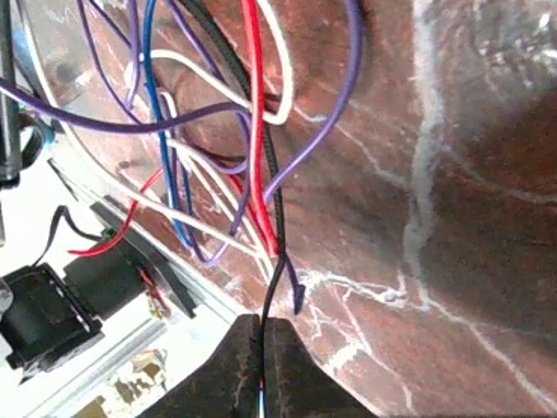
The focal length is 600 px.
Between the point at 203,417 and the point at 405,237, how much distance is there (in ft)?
0.22

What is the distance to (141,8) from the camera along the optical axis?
0.17 metres

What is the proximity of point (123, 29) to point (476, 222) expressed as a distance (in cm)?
13.9

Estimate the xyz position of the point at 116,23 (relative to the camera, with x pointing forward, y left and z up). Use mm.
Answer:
(197, 53, 61)

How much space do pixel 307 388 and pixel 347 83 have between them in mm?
54

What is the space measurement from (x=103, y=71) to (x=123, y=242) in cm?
29.1

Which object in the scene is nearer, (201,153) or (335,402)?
(335,402)

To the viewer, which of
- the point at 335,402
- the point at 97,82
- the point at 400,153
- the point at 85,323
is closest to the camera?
the point at 335,402

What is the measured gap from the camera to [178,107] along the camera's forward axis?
20.0 centimetres

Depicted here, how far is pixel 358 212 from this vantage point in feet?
0.46

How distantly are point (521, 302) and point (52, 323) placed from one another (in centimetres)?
44.7

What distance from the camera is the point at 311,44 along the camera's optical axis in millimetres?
113

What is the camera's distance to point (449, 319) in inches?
5.43

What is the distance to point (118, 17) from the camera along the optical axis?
191mm

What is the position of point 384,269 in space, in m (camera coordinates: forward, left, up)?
(0.149, -0.027, -0.015)

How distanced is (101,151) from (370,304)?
0.27 metres

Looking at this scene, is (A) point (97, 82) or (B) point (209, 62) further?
(A) point (97, 82)

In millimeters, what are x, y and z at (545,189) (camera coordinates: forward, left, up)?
(87, -39, 3)

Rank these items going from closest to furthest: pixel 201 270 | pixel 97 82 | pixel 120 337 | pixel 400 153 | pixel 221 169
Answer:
pixel 400 153, pixel 221 169, pixel 97 82, pixel 201 270, pixel 120 337

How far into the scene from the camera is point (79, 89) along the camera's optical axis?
310mm

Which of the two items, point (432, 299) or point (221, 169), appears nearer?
point (432, 299)

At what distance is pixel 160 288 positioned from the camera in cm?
52.2

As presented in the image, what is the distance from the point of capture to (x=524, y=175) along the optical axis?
0.09m
